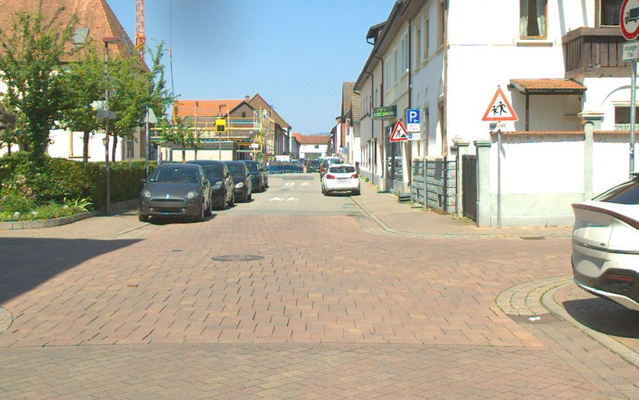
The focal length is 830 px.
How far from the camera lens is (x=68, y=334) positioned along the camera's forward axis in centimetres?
773

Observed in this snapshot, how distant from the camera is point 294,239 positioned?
52.4 ft

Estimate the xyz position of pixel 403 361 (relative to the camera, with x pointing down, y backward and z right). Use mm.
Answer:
(1193, -6455, 651)

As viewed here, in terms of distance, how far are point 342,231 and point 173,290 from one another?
8990 millimetres

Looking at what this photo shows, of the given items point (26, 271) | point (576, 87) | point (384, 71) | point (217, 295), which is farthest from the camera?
point (384, 71)

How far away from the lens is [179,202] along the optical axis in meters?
21.5

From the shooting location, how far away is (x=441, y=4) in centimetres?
2472

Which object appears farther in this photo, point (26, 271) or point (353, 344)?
point (26, 271)

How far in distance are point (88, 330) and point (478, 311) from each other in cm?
402

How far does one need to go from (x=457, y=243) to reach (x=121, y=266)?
6.27 meters

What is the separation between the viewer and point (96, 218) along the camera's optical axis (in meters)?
22.1

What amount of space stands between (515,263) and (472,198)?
843 centimetres

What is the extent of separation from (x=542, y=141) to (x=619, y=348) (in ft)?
39.2

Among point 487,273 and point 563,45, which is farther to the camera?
point 563,45

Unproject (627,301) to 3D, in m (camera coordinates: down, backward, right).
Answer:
(0.86, -7.27, 2.73)

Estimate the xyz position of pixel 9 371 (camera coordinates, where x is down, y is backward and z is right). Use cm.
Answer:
(124, -641, -236)

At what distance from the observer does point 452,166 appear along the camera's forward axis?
22.7 meters

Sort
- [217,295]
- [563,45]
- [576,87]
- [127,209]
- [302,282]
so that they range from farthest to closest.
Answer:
[127,209] → [563,45] → [576,87] → [302,282] → [217,295]

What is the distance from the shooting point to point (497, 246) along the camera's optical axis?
14541mm

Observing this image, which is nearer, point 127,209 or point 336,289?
point 336,289

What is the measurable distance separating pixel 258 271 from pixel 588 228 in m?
5.03

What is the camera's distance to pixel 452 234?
683 inches

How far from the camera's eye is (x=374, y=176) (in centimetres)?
5229
